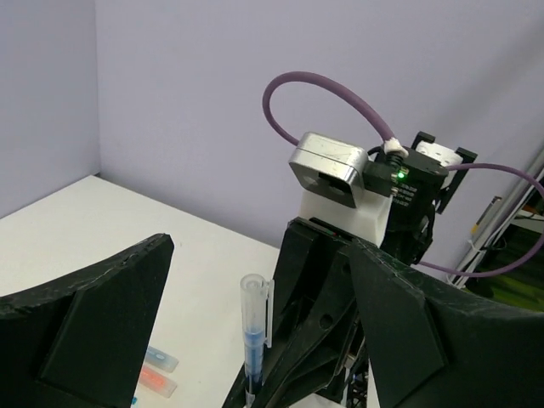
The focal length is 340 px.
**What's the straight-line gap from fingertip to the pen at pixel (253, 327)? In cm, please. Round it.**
7

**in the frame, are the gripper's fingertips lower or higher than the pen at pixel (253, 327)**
higher

